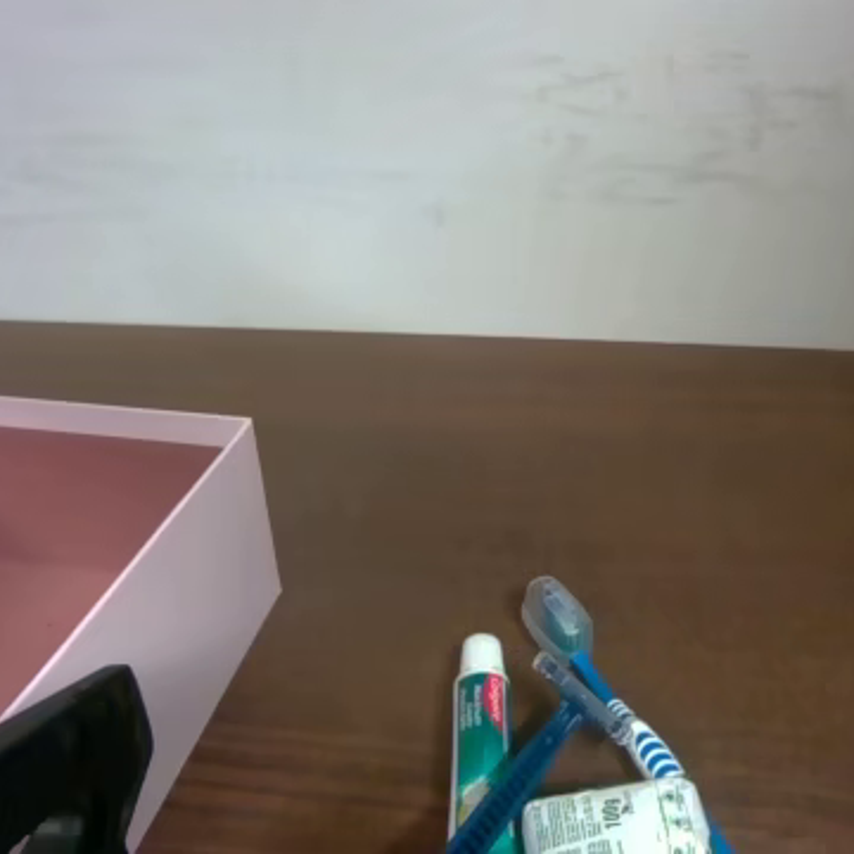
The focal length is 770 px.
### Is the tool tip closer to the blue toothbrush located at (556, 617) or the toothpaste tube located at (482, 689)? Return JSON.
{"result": "toothpaste tube"}

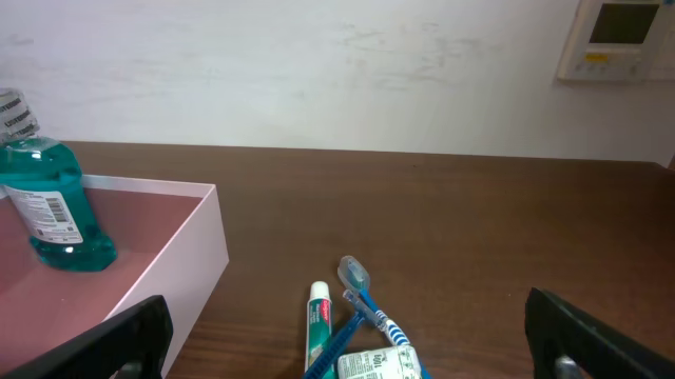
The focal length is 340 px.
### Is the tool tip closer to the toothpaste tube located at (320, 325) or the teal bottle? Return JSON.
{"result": "toothpaste tube"}

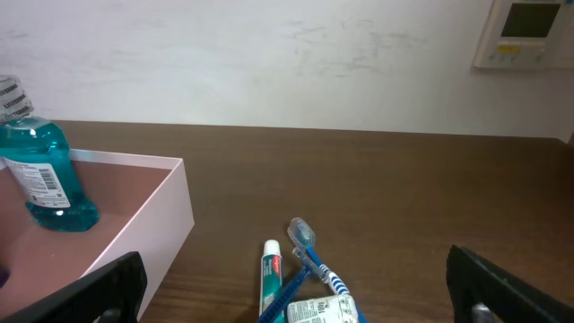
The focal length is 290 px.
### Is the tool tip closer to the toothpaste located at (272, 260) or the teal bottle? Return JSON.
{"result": "toothpaste"}

